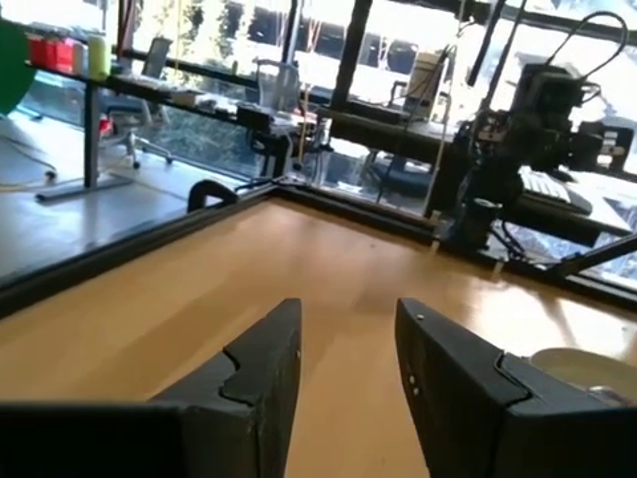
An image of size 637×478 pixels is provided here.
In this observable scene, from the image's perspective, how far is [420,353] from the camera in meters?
0.088

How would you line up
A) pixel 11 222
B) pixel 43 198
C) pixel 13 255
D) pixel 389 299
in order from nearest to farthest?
1. pixel 389 299
2. pixel 13 255
3. pixel 11 222
4. pixel 43 198

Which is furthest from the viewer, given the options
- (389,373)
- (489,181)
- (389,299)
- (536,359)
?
(489,181)

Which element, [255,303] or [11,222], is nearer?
[255,303]

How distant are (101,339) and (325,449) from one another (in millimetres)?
201

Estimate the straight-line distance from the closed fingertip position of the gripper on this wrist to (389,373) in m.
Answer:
0.308

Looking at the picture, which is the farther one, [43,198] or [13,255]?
[43,198]

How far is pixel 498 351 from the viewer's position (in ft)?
0.248

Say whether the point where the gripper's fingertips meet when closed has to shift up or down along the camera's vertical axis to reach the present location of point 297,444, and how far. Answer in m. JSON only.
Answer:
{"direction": "down", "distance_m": 0.122}

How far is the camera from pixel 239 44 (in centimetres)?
362.7

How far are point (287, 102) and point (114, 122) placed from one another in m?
1.699

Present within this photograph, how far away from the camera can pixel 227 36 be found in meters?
3.631

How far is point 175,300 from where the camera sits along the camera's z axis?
42.6 centimetres

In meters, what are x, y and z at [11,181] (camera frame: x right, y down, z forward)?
(-2.203, -0.414, 3.029)

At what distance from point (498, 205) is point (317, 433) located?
534 mm

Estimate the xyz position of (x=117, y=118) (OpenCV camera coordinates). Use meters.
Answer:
(-1.846, -1.102, 3.912)

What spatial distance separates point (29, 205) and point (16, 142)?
153.5 centimetres

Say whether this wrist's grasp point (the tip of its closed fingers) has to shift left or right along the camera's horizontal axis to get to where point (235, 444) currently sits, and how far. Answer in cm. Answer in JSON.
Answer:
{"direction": "left", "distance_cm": 1.8}

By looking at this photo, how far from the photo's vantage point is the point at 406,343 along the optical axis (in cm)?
9.6

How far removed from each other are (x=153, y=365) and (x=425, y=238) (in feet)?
1.770

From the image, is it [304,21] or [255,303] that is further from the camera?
[304,21]

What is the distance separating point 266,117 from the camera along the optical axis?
2.236 metres

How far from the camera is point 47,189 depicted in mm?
3082

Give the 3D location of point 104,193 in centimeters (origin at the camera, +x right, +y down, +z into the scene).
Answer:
(-165.8, -35.4, 329.3)

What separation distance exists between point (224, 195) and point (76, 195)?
2957 millimetres

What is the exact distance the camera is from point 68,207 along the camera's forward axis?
291.4 centimetres

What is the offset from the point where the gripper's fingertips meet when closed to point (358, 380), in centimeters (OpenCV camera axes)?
(2.7, 10.4, 26.7)
